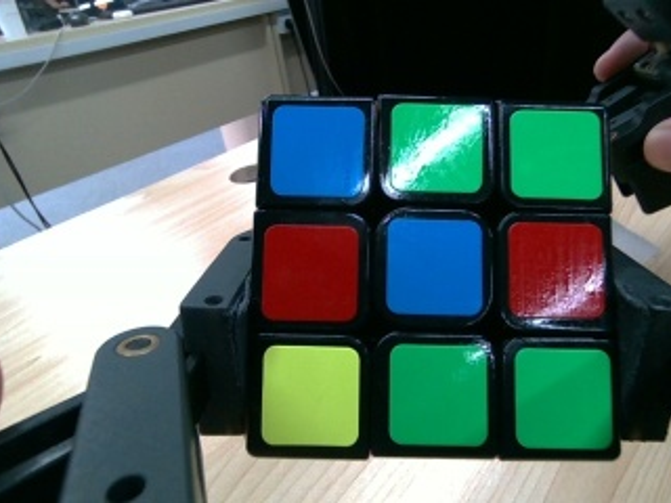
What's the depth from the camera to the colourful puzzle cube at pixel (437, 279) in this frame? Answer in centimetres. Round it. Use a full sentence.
In this image, the depth of the colourful puzzle cube at pixel (437, 279) is roughly 8 cm.
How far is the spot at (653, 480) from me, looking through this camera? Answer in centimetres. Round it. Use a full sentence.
Along the camera's viewing axis, the spot at (653, 480) is 17 cm out.
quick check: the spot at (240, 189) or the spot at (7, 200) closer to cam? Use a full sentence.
Of the two, the spot at (240, 189) and the spot at (7, 200), the one nearest the camera is the spot at (240, 189).
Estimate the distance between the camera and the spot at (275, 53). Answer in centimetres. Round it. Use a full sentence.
From the look of it, the spot at (275, 53) is 184 cm from the camera.
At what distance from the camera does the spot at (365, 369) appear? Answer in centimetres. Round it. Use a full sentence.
Relative to the camera, the spot at (365, 369) sits at a depth of 8 cm.
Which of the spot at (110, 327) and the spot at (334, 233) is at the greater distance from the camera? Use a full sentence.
Between the spot at (110, 327) and the spot at (334, 233), the object deeper in the scene is the spot at (110, 327).
